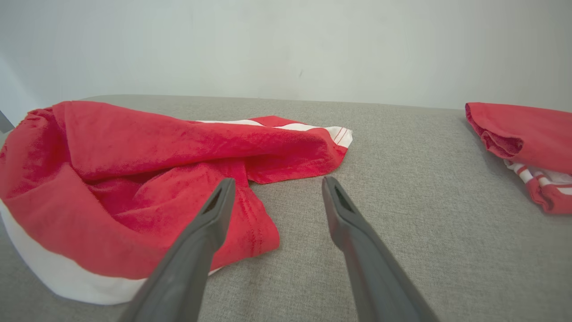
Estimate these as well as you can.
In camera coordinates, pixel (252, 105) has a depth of 37.7 cm.
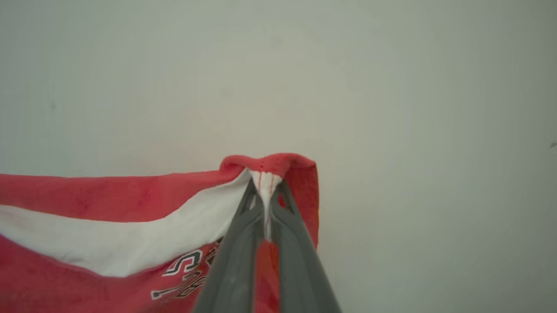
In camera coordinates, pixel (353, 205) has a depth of 27.0 cm.
